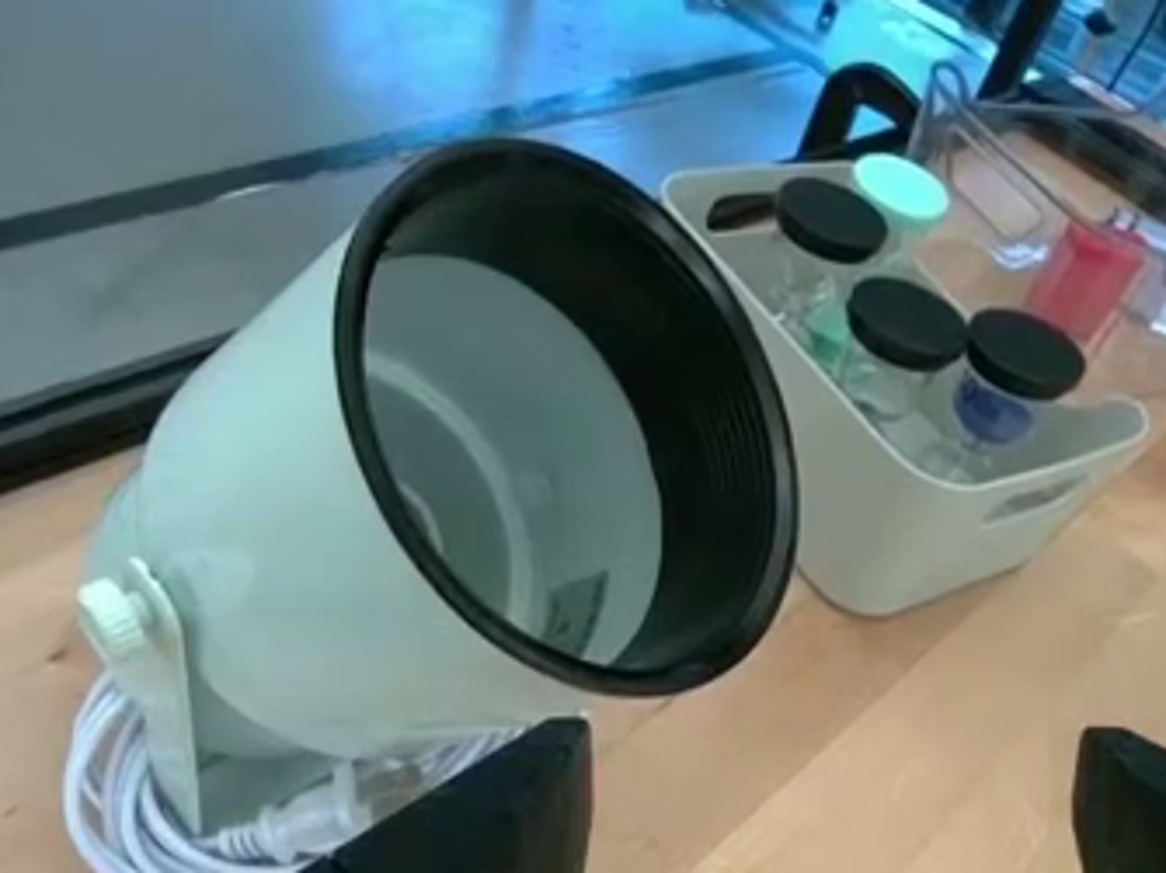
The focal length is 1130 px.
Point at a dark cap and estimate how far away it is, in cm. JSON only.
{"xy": [903, 321], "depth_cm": 40.2}
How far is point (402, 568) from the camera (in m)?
0.183
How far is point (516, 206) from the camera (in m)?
0.227
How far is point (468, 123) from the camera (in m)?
2.228
